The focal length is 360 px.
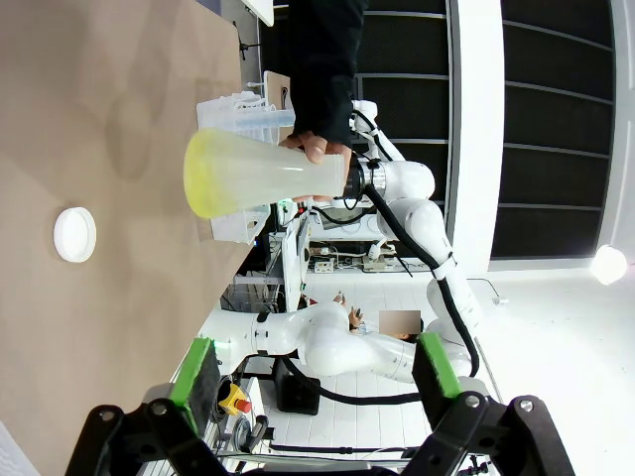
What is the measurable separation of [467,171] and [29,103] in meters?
4.729

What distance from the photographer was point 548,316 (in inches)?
152.60

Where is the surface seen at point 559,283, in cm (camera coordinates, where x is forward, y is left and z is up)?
(449.8, -363.0, -57.6)

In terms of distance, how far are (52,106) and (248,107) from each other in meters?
0.430

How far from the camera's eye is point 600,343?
3.298 meters

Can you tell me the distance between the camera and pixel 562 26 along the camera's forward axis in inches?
132.02

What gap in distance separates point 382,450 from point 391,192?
1209 mm

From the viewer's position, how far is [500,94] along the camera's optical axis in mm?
3826

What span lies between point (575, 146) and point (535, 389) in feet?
11.335

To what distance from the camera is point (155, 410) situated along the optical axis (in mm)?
92

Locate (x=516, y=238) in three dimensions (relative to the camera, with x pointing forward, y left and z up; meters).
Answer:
(4.805, -2.993, 0.092)

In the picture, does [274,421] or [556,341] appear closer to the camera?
[274,421]

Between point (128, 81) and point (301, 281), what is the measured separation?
2.212 m

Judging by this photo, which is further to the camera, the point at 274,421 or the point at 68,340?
the point at 274,421

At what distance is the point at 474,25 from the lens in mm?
3468

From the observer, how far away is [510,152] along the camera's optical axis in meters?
4.238

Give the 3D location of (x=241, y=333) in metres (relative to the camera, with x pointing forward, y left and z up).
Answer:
(0.878, 0.189, -0.226)

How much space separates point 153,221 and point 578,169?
223.32 inches

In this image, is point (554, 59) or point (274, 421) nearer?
point (274, 421)

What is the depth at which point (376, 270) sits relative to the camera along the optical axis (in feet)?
16.656

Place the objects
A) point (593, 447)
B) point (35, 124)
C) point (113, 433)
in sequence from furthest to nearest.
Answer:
point (593, 447) → point (35, 124) → point (113, 433)

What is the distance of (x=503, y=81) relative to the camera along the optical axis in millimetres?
3745

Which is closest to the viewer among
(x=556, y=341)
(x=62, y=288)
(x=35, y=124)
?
(x=35, y=124)
